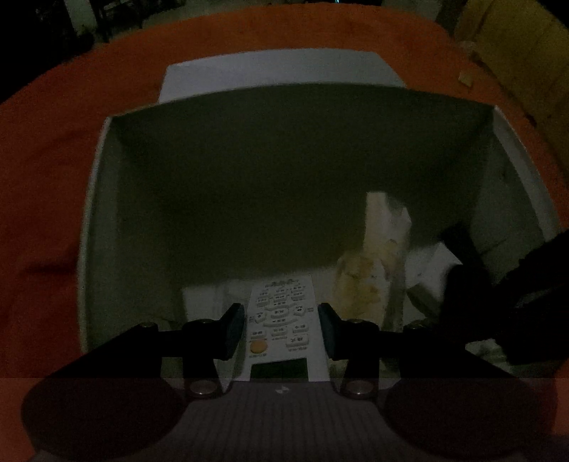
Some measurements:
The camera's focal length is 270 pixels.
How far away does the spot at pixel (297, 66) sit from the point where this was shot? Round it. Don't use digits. thirty-three centimetres
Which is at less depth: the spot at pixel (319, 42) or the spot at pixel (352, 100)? the spot at pixel (352, 100)
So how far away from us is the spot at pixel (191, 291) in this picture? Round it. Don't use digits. twenty-four centimetres
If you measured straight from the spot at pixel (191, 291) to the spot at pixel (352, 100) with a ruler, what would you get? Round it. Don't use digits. twenty-one centimetres
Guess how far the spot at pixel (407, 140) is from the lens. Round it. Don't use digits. twenty-two centimetres
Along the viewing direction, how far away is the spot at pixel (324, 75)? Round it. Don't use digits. thirty-two centimetres
